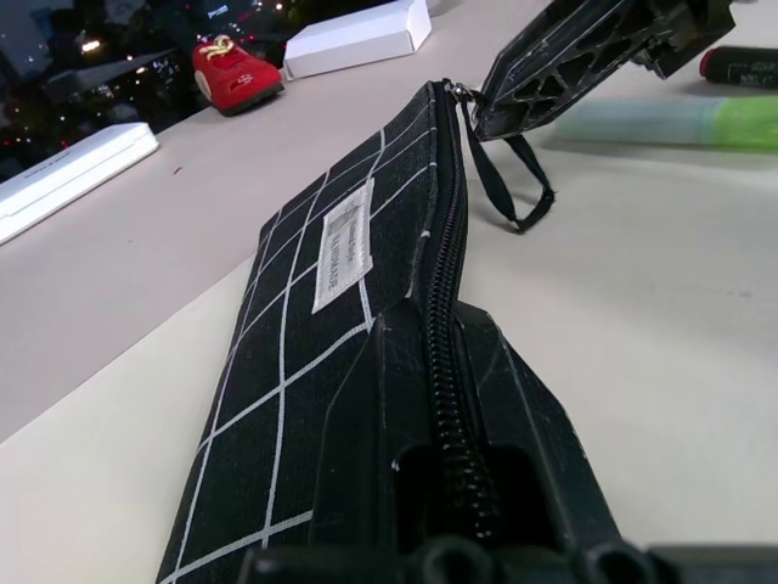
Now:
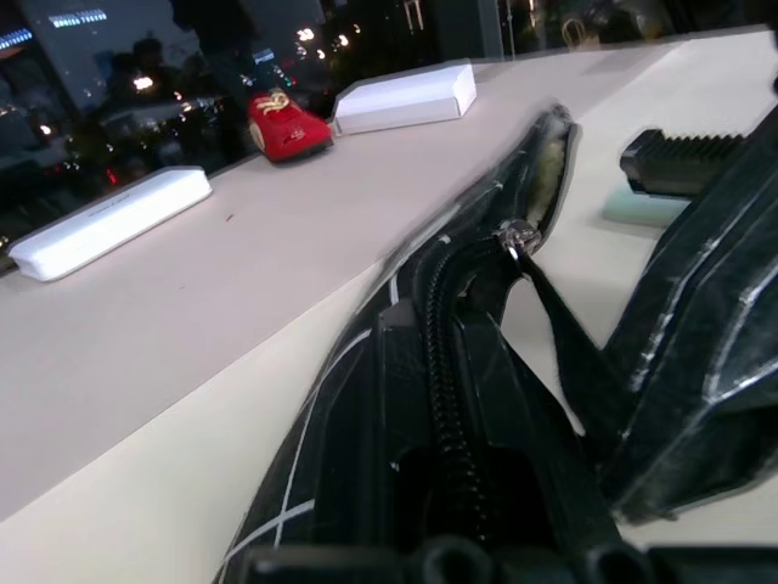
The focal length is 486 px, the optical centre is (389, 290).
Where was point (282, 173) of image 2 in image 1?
[233, 122]
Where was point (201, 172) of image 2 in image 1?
[145, 125]
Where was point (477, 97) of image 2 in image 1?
[432, 31]
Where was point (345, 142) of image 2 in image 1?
[297, 86]
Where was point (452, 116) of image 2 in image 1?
[406, 51]
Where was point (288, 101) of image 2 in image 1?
[233, 44]
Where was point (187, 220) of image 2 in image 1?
[133, 176]
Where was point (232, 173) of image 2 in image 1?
[181, 126]
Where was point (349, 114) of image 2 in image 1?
[298, 56]
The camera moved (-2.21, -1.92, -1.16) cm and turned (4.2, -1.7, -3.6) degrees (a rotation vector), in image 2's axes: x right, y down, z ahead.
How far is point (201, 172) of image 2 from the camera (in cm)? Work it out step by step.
Match in image 1: (145, 125)
Lens distortion: small
With the camera's turn undone = (145, 125) rotated by (-4.2, 1.7, 3.6) degrees = (177, 152)
Parallax in x = 177 − 201 = -24 px
Pixels from centre = 177 − 389 = -212 px
Depth = (focal length × move right − pixels from centre × move ahead) ÷ parallax = (486 × (-2.21) − (-212) × (-1.16)) ÷ (-24) = (-1074.06 − 245.92) ÷ (-24) = -1319.98 ÷ (-24) = 55.0 cm
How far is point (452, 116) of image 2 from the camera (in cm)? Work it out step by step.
Match in image 1: (406, 51)
Lens distortion: small
With the camera's turn undone = (406, 51) rotated by (-4.2, 1.7, 3.6) degrees = (433, 95)
Parallax in y = 95 − 116 = -21 px
Pixels from centre = 95 − 290 = -195 px
Depth = (focal length × move down − pixels from centre × move ahead) ÷ parallax = (486 × (-1.92) − (-195) × (-1.16)) ÷ (-21) = (-933.12 − 226.2) ÷ (-21) = -1159.32 ÷ (-21) = 55.2 cm
